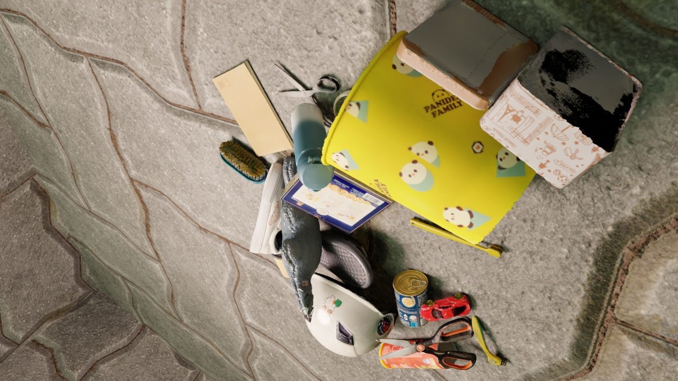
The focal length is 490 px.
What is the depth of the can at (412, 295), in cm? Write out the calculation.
Edges: (411, 269), (411, 327)
Actual size across the view ≈ 12.9 cm
Size in the image = 327 - 269 = 58 px
Depth = focal length × actual size / size in the image = 490 × 12.9 / 58 = 109.0 cm
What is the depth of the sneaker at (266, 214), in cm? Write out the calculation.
Edges: (273, 162), (269, 254)
Actual size across the view ≈ 22.3 cm
Size in the image = √((273 - 269)² + (254 - 162)²) = 92 px
Depth = focal length × actual size / size in the image = 490 × 22.3 / 92 = 118.8 cm
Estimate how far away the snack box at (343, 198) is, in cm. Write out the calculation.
Edges: (292, 178), (372, 217)
Actual size across the view ≈ 18.4 cm
Size in the image = √((372 - 292)² + (217 - 178)²) = 89 px
Depth = focal length × actual size / size in the image = 490 × 18.4 / 89 = 101.3 cm
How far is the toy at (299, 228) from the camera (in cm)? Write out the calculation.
Edges: (289, 156), (308, 319)
Actual size across the view ≈ 37.4 cm
Size in the image = √((308 - 289)² + (319 - 156)²) = 164 px
Depth = focal length × actual size / size in the image = 490 × 37.4 / 164 = 111.7 cm
